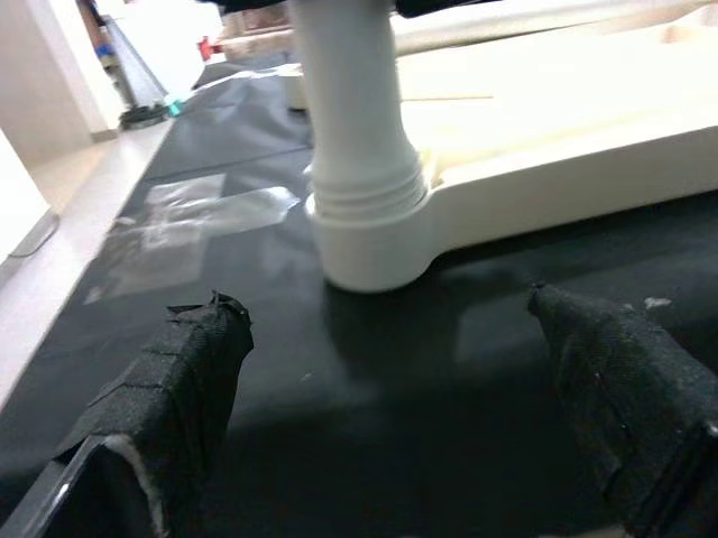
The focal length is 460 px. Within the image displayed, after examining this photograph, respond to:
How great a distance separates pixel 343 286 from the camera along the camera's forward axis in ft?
0.72

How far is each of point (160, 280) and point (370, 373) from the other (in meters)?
0.14

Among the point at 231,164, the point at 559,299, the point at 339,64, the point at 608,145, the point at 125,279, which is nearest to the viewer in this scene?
the point at 559,299

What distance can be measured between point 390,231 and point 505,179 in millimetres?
56

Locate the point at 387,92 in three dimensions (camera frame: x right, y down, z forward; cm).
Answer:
(1.0, -6.8, 17.4)

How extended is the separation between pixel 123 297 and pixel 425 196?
0.549ft

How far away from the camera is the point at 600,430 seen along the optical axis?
76mm

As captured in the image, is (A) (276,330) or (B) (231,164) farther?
(B) (231,164)

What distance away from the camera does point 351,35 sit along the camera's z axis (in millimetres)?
158

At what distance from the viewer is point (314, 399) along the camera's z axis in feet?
0.57

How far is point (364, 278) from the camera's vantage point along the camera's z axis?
8.35 inches

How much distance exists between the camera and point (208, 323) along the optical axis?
0.09m

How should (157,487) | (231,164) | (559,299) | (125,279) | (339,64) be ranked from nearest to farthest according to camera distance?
1. (157,487)
2. (559,299)
3. (339,64)
4. (125,279)
5. (231,164)

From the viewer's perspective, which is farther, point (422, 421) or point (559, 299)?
point (422, 421)

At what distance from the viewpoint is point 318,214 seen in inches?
8.20

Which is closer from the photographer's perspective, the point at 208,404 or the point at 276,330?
the point at 208,404

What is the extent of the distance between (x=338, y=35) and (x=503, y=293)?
0.12 metres

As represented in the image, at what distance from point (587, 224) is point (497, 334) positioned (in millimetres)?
94

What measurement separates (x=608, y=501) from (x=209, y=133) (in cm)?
48.9

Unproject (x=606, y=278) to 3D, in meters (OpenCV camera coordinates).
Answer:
(0.105, 0.003, 0.194)

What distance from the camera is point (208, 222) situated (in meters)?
0.31

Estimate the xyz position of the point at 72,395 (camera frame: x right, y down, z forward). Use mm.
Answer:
(-118, 51, 187)

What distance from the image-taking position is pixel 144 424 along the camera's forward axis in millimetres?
63
